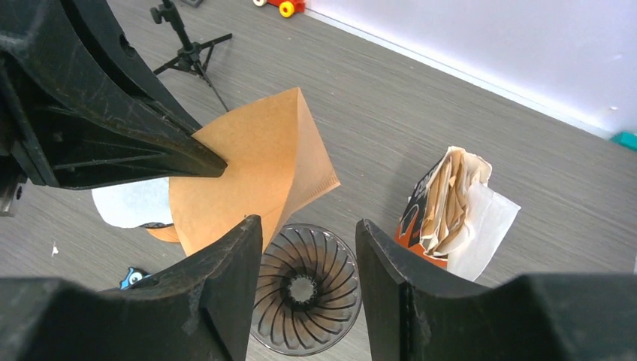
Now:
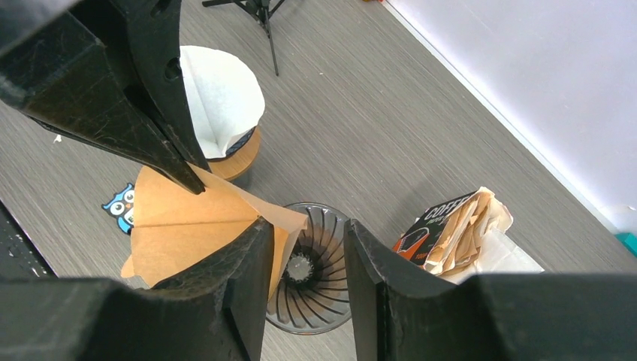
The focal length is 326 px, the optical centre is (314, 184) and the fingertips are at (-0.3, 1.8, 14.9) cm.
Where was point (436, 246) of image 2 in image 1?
[425, 219]
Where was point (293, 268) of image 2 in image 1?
[297, 291]
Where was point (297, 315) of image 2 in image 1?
[293, 338]
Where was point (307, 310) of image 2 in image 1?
[305, 333]
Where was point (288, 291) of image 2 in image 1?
[288, 315]
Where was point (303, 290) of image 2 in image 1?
[307, 311]
